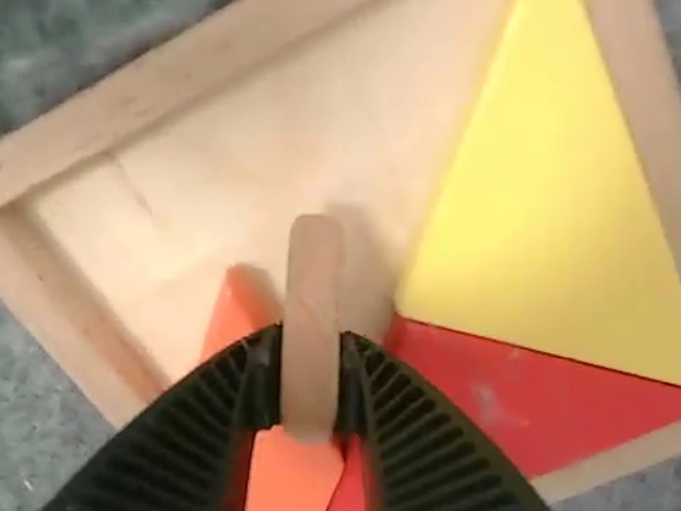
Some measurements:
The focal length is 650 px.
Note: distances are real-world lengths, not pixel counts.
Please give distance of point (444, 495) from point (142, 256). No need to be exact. Approx. 3 inches.
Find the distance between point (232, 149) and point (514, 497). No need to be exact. Approx. 3 inches.
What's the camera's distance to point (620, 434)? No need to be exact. Approx. 5 inches.
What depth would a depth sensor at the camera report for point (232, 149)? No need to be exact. Approx. 5 inches.
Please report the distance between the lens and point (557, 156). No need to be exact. Approx. 4 inches.
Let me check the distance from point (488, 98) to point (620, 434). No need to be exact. Approx. 3 inches.
